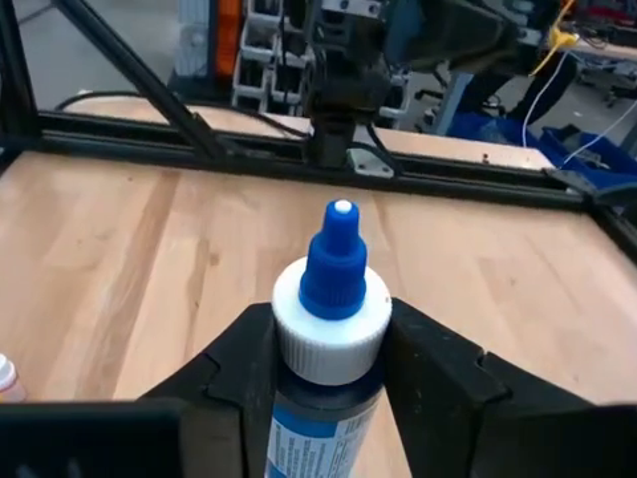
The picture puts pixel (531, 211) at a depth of 57.5 cm.
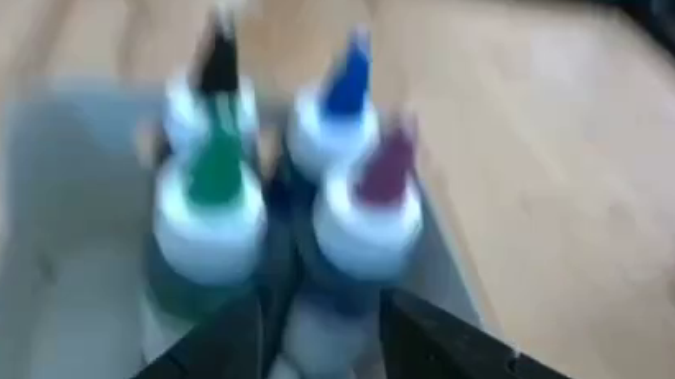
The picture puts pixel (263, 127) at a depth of 20.5 cm.
